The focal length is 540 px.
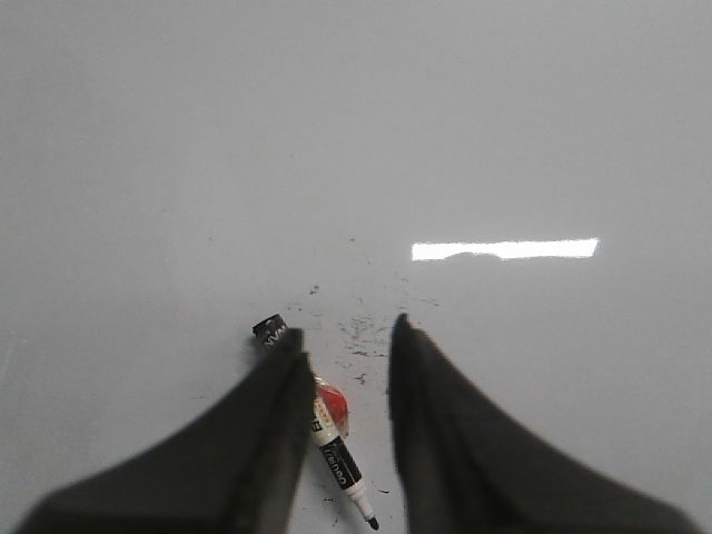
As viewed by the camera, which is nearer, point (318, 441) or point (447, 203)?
point (318, 441)

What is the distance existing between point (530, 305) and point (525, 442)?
0.963 feet

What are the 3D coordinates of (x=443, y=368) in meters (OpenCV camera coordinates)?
(0.015, 0.022, 0.096)

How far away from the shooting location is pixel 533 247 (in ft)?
1.162

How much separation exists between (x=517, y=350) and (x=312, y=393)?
265 millimetres

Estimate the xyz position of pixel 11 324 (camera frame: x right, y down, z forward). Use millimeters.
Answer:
(-228, 54, 363)

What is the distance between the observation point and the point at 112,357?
14.15 inches

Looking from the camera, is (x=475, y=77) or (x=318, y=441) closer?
(x=318, y=441)

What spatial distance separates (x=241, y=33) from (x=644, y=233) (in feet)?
0.968

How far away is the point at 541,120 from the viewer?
360 mm

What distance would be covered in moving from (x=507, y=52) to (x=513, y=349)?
0.195 meters

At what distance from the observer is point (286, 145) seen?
14.35 inches

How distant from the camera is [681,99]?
0.357 m

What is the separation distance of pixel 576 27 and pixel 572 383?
0.760ft

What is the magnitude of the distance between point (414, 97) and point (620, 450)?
25.8cm

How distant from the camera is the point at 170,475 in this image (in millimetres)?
63

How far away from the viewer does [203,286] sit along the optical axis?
36.0cm

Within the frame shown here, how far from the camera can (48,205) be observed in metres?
0.367

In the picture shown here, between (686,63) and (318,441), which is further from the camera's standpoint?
(686,63)

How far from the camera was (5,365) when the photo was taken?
36.1 centimetres

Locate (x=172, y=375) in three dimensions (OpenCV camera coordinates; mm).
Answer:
(-120, 87, 357)
